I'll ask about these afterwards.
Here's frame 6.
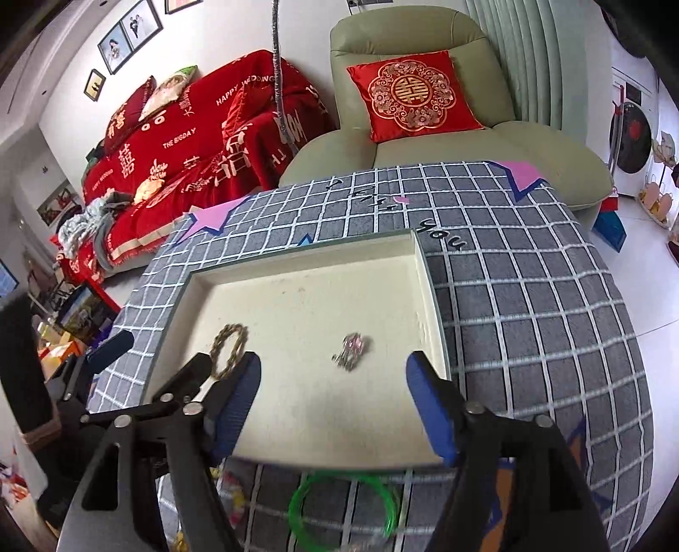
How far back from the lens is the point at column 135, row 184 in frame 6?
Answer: approx. 1445mm
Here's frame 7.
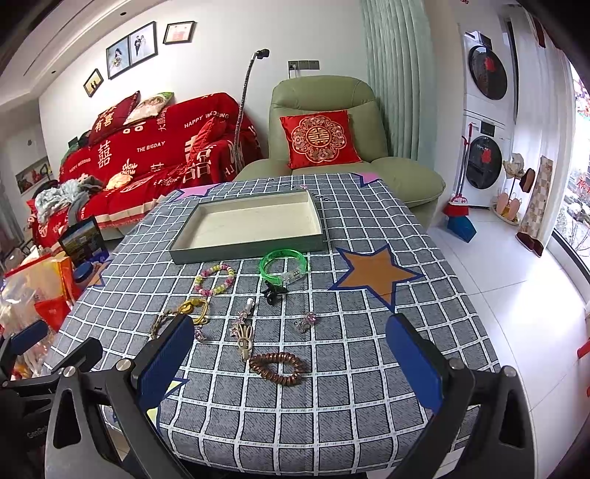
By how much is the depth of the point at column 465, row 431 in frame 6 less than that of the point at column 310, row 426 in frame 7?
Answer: 112mm
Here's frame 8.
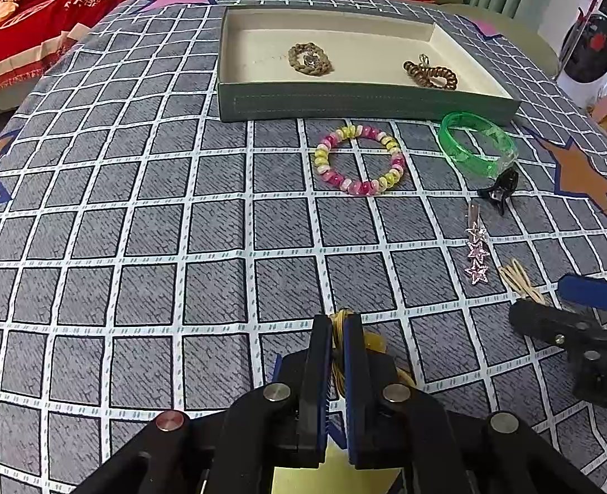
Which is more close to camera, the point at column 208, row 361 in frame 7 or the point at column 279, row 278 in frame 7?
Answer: the point at column 208, row 361 in frame 7
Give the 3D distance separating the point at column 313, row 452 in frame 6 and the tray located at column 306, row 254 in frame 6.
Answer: approx. 194mm
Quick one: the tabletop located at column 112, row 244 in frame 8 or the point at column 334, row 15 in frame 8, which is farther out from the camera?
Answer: the point at column 334, row 15 in frame 8
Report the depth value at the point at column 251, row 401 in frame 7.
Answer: approx. 203mm
